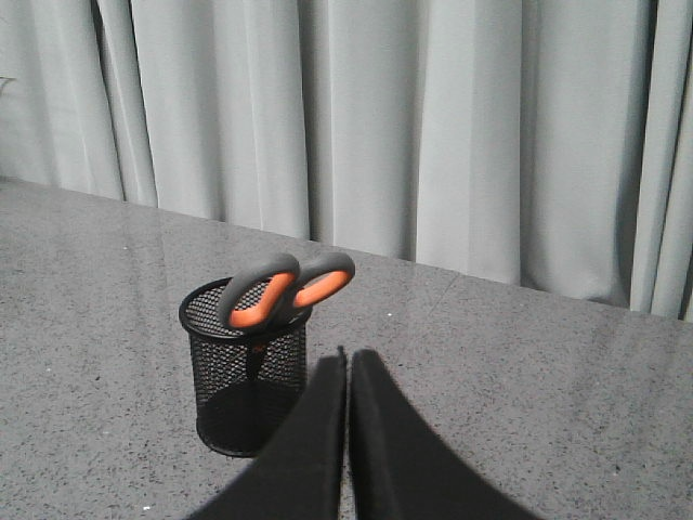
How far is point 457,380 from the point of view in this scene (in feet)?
1.474

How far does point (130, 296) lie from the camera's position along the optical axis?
571 mm

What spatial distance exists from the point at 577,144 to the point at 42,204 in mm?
776

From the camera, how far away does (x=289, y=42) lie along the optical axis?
655mm

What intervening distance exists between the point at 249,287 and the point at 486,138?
377mm

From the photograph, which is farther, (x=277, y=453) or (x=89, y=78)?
(x=89, y=78)

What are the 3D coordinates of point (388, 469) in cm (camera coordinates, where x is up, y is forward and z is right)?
(-2.9, 7.0, 0.5)

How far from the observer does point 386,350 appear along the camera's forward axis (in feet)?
1.607

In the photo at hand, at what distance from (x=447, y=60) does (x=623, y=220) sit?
0.861ft

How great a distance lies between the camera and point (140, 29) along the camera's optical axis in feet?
2.391

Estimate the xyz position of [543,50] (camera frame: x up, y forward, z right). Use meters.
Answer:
(0.210, 0.566, 0.204)

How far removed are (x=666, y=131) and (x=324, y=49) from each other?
1.261 ft

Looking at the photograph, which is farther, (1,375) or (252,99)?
(252,99)

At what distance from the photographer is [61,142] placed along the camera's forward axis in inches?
34.14

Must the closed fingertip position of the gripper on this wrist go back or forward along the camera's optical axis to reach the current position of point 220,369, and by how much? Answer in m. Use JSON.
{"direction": "forward", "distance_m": 0.225}

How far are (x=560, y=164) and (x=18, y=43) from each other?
0.809 m

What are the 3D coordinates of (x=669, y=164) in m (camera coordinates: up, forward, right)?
(0.083, 0.522, 0.311)

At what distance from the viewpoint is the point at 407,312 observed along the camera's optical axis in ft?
1.820

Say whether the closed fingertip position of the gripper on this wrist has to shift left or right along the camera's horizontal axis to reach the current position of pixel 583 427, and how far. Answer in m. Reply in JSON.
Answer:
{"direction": "right", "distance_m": 0.174}

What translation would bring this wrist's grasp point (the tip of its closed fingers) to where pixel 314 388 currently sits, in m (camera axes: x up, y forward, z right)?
(0.007, -0.022, -0.007)

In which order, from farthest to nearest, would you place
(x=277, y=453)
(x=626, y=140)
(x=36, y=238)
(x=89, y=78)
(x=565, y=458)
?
1. (x=89, y=78)
2. (x=36, y=238)
3. (x=626, y=140)
4. (x=565, y=458)
5. (x=277, y=453)

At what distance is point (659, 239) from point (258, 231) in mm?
499

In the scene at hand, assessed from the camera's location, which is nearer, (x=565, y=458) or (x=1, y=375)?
(x=565, y=458)

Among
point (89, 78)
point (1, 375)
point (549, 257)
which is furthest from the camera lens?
point (89, 78)

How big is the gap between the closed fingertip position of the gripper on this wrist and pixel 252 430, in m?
0.276

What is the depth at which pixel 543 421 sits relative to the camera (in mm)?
405

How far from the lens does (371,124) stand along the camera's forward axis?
0.641 meters
